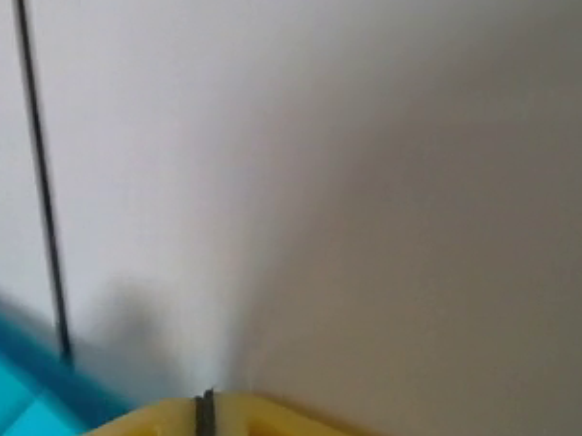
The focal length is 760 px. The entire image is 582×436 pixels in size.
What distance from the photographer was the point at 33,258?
12.6cm

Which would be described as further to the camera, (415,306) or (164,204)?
(164,204)

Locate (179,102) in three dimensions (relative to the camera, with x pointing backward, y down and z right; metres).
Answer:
(-0.094, -0.014, -0.014)

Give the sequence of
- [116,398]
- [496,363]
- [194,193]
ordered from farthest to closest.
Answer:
[116,398] → [194,193] → [496,363]

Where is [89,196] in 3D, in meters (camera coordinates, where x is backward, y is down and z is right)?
(-0.111, -0.003, -0.030)

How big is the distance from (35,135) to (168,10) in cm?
3.9

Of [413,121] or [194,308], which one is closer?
[413,121]

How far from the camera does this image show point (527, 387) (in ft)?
0.233

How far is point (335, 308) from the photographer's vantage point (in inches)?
3.29

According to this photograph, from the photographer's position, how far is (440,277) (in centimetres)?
7.4

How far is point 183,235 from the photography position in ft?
0.322

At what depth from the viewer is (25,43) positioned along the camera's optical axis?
11.5cm

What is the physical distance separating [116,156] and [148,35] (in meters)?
0.019

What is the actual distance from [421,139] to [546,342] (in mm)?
21

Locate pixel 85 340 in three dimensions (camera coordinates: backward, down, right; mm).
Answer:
(-119, 20, -33)

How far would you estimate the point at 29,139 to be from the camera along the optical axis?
11.9 cm

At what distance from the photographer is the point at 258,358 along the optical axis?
93 mm

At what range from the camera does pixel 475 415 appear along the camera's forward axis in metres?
0.075

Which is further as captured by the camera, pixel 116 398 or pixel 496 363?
pixel 116 398

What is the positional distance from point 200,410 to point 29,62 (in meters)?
0.063

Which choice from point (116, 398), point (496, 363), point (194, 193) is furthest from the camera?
point (116, 398)

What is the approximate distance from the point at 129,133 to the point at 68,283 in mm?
32

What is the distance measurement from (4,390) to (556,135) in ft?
0.337
